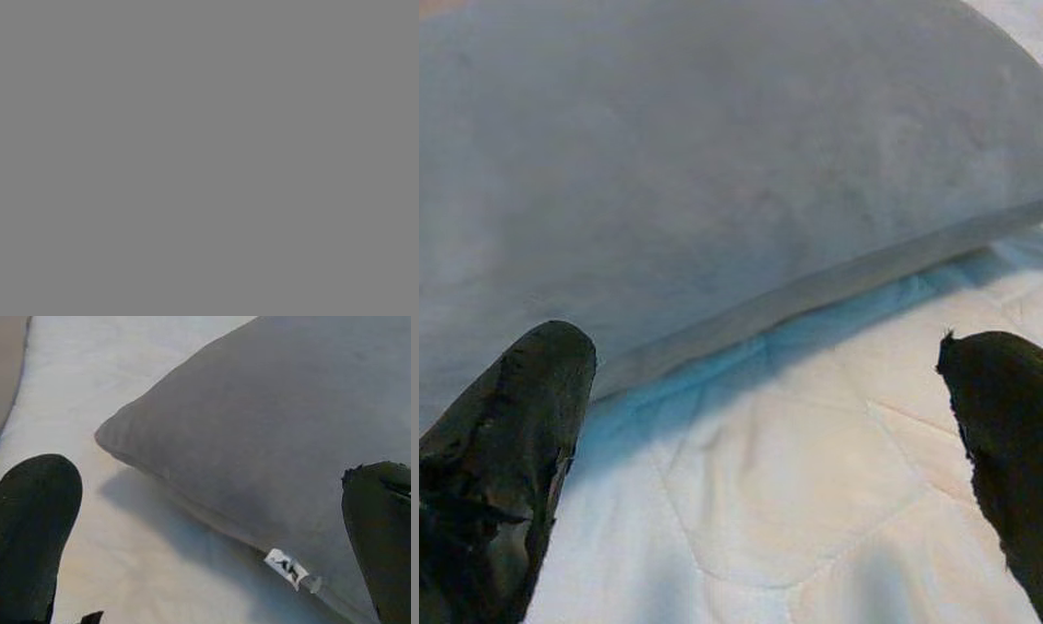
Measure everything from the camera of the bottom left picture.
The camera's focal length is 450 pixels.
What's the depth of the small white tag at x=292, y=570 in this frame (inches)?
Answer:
9.6 in
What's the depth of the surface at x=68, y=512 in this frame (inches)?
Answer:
3.7 in
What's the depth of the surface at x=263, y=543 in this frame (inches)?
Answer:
9.9 in
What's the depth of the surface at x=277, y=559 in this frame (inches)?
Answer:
9.7 in
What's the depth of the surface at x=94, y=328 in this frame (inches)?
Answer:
22.4 in
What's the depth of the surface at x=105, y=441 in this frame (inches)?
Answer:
12.5 in
